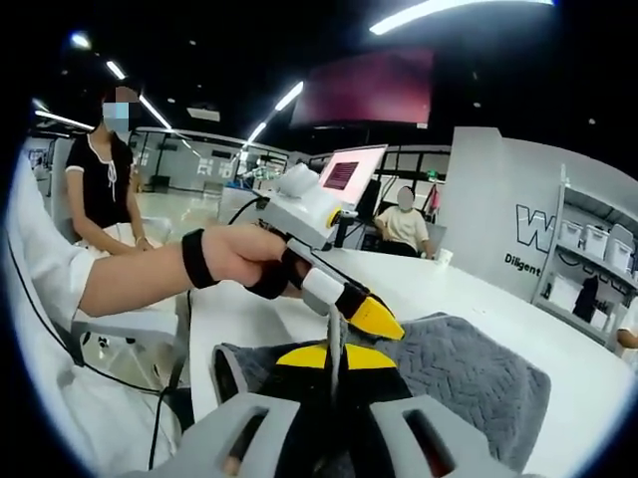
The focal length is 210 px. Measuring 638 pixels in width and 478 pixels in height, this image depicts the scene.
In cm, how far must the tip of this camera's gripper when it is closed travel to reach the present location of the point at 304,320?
13.9

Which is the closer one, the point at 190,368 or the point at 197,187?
the point at 190,368

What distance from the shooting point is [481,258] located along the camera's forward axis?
2135 mm

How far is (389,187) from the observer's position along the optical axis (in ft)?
13.903

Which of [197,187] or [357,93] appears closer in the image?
[357,93]

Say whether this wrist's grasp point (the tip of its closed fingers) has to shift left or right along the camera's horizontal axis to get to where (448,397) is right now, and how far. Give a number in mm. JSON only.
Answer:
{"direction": "right", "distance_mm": 94}

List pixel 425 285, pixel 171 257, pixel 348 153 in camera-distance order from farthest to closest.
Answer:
1. pixel 348 153
2. pixel 425 285
3. pixel 171 257

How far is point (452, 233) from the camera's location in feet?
7.990

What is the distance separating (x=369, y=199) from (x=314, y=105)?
7.215 feet

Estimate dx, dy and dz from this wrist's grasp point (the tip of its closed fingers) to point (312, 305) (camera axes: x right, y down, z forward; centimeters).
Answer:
(-2.8, -0.3, 6.1)

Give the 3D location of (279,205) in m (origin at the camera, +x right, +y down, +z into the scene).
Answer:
(-0.050, -0.043, 0.201)

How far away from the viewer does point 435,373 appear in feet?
0.541

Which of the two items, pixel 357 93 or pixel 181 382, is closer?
pixel 181 382

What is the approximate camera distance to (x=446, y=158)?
314.4cm

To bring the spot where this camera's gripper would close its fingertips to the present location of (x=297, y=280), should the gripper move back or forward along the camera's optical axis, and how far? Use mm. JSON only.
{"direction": "forward", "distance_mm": 61}

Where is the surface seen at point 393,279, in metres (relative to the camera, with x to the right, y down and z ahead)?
(0.160, 0.078, 0.517)

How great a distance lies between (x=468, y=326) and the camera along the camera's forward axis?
0.869ft

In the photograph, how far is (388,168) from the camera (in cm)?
430.7

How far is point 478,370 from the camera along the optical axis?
0.168 meters

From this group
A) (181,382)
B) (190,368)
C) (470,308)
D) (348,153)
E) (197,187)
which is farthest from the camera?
(197,187)

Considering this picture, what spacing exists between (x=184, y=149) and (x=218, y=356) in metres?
6.667

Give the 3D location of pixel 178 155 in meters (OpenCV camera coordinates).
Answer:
(-4.378, -2.695, 4.476)

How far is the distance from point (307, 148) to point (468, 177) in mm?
4314

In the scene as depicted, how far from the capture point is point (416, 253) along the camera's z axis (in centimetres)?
201.6

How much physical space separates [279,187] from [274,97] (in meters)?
4.151

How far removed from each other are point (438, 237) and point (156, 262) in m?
2.471

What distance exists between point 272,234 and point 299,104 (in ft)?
2.749
